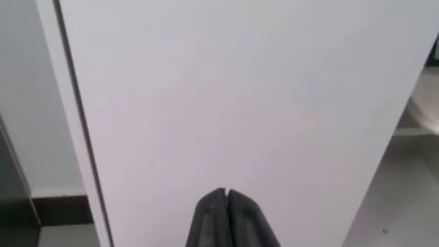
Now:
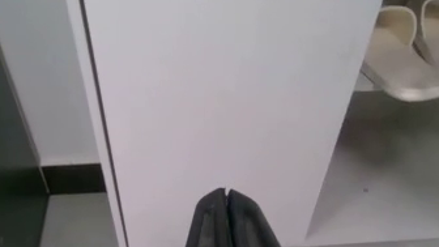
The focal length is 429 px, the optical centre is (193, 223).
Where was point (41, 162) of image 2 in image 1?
[31, 193]
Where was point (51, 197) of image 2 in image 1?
[43, 229]
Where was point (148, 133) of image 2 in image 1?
[149, 192]
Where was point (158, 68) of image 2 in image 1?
[162, 125]
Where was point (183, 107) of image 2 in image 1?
[191, 165]
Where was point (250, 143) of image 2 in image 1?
[266, 200]
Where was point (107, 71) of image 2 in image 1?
[102, 128]
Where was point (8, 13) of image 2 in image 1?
out of view
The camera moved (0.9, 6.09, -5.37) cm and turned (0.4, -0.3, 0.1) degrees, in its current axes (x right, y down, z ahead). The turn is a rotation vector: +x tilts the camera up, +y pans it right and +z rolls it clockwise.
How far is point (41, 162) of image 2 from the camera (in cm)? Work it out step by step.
In image 1: (31, 193)
Lens distortion: small
With the camera's turn undone = (31, 193) rotated by (-0.4, 0.3, -0.1) degrees = (34, 196)
Disparity in y = 196 - 162 = 34 px
Pixels from centre = 196 - 223 = -27 px
Depth = (focal length · move down - pixels from centre · move ahead) / disparity = (429 · 6.09 - (-27) · (-5.37)) / 34 = (2612.61 - 144.99) / 34 = 2467.62 / 34 = 72.6 cm
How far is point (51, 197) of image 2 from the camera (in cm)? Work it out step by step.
In image 1: (43, 229)
Lens distortion: small
With the camera's turn undone = (43, 229) rotated by (-0.4, 0.3, -0.1) degrees = (46, 232)
Disparity in y = 232 - 197 = 35 px
Pixels from centre = 232 - 223 = 9 px
Depth = (focal length · move down - pixels from centre · move ahead) / disparity = (429 · 6.09 - 9 · (-5.37)) / 35 = (2612.61 - (-48.33)) / 35 = 2660.94 / 35 = 76.0 cm
